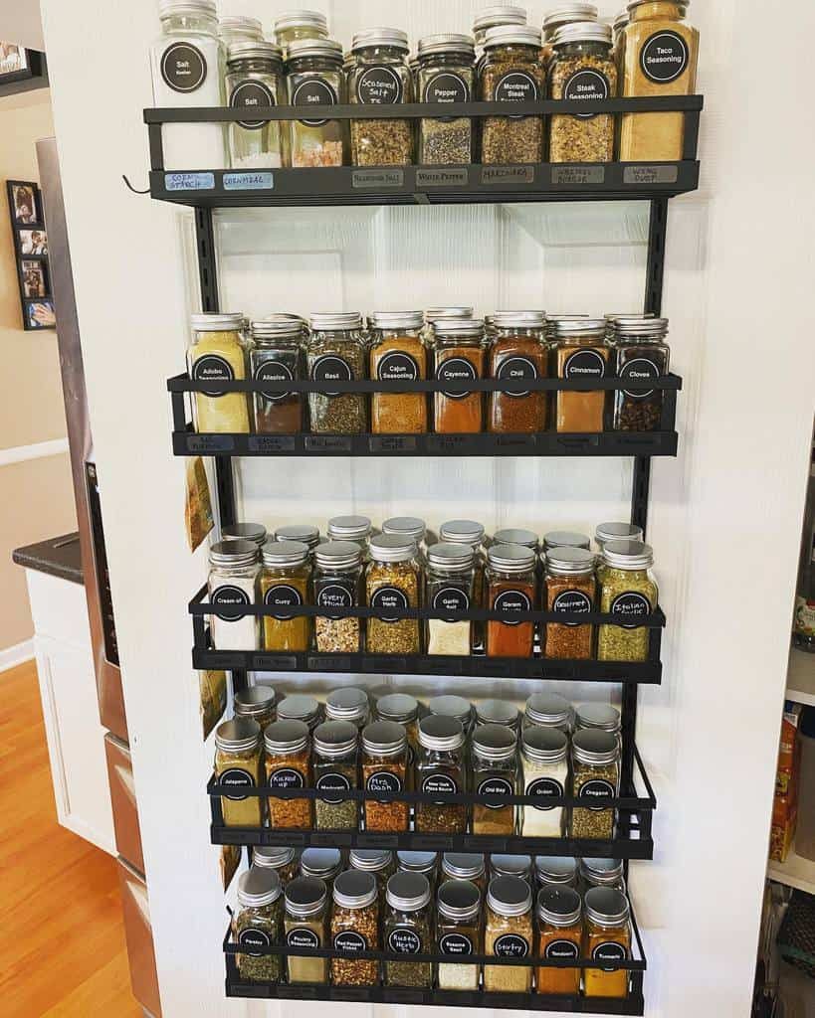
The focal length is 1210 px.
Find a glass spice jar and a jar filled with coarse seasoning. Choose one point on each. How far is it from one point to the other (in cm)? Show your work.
Glass spice jar: pixel (377, 90), depth: about 92.0 cm
Jar filled with coarse seasoning: pixel (586, 87), depth: about 90.6 cm
Gap across the image: about 15.6 cm
Depth gap = 92.0 - 90.6 = 1.4 cm
Total distance = sqrt(gap across the image^2 + depth gap^2) = sqrt(15.6^2 + 1.4^2) = 15.7 cm
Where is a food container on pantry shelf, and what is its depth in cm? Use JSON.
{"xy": [512, 86], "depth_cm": 91.0}
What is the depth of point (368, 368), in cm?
98.6
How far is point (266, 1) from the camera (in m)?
1.025
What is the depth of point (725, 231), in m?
0.999
